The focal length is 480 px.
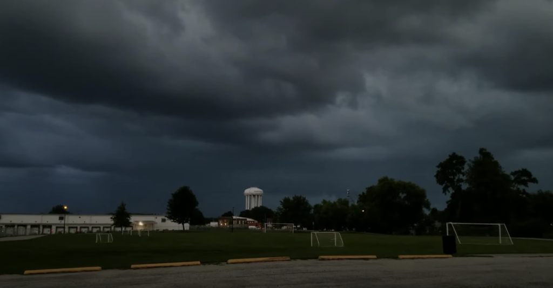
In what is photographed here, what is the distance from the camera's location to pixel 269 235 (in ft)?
227

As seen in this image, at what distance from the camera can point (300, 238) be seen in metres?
53.4

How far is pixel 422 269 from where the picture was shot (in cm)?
1778

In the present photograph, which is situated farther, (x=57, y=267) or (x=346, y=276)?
(x=57, y=267)

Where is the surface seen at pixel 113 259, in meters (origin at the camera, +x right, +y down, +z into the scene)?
(-8.69, 6.13, 25.34)

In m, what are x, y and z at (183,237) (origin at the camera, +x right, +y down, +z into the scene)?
(-12.47, 12.47, 63.81)

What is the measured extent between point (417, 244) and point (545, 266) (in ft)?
69.1

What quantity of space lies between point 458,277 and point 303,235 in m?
53.8

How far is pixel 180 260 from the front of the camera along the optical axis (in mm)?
23609

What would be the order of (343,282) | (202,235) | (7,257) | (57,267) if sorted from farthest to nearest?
(202,235) > (7,257) > (57,267) > (343,282)

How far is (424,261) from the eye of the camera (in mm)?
21656

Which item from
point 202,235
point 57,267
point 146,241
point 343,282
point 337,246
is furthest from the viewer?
point 202,235

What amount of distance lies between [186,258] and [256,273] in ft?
29.6

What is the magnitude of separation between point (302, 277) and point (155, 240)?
133 feet

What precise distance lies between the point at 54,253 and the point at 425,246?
26355mm

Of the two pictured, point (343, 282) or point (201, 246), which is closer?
point (343, 282)

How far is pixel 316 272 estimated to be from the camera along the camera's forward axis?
55.4 ft

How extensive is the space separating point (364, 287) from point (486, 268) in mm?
7545

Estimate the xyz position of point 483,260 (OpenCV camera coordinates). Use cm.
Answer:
(980, 551, 2256)

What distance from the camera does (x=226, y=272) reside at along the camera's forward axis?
690 inches

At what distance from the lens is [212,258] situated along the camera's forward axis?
81.5ft

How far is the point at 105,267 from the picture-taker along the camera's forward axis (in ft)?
67.7
